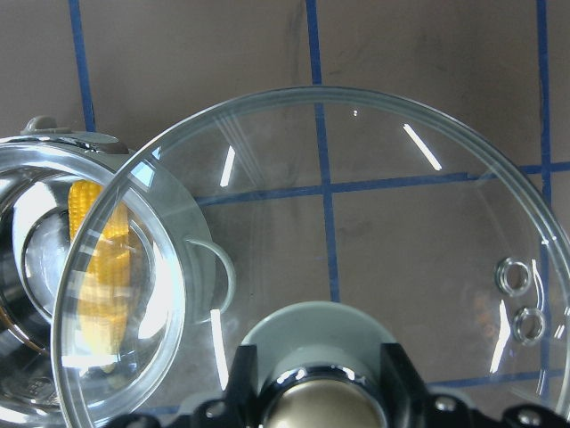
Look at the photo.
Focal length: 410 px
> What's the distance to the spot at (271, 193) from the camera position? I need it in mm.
approx. 443 millimetres
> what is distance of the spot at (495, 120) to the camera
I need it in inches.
approx. 17.1 inches
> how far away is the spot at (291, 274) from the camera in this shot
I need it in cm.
approx. 45.0 centimetres
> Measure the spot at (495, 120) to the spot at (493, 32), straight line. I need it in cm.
approx. 9.0 centimetres
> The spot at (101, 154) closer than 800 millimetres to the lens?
yes
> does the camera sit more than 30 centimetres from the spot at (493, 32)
yes
